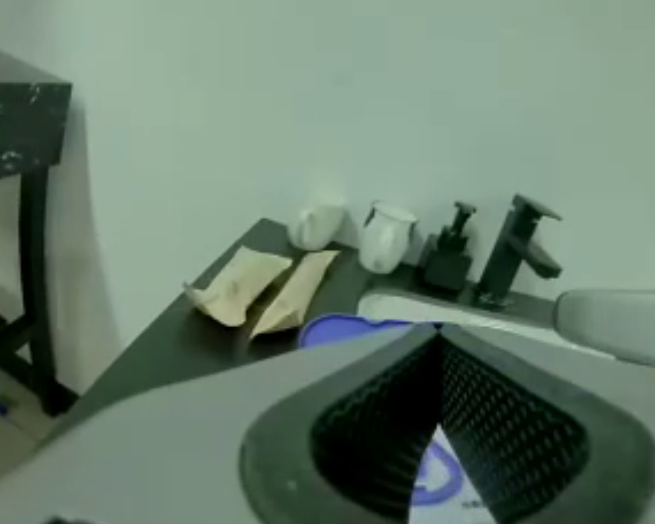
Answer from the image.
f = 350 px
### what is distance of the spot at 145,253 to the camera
64.0 centimeters

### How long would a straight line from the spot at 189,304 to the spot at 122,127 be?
38.8 centimeters

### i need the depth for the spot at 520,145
44.5 centimeters

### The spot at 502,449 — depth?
8.0 centimeters

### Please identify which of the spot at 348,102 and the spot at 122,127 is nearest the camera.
the spot at 348,102

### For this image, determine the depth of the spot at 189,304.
34.7 centimeters

